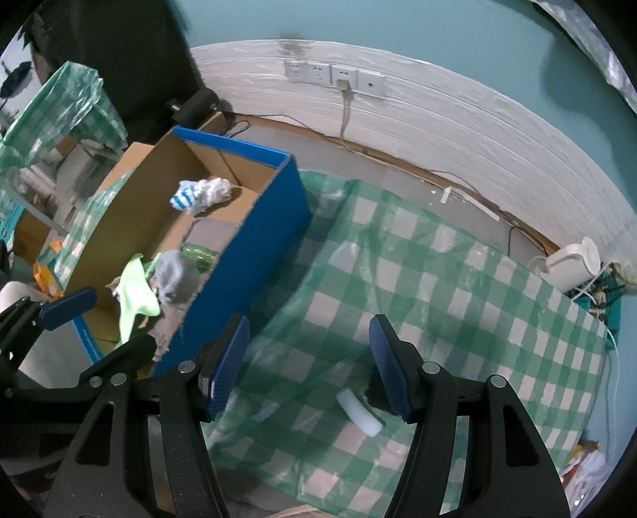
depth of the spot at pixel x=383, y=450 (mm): 210
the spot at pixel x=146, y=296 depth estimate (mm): 257
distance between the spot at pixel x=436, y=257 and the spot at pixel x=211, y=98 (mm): 1038
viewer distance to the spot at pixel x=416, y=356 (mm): 81
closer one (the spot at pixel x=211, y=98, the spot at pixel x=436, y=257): spot at pixel x=436, y=257
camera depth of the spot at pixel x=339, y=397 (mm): 234
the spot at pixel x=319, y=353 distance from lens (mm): 255
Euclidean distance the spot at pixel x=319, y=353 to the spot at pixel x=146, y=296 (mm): 224
